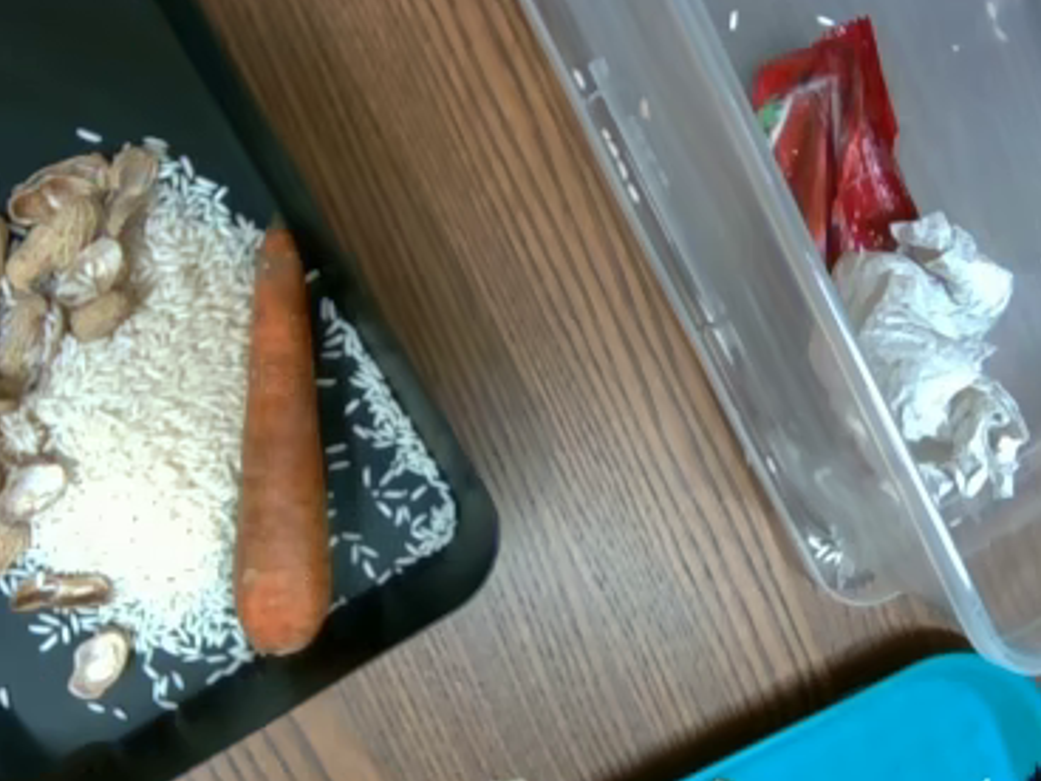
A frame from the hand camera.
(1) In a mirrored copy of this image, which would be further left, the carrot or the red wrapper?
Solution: the red wrapper
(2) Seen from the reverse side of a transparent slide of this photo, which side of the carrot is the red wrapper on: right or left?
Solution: left
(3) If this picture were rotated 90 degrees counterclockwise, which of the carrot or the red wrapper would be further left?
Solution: the red wrapper
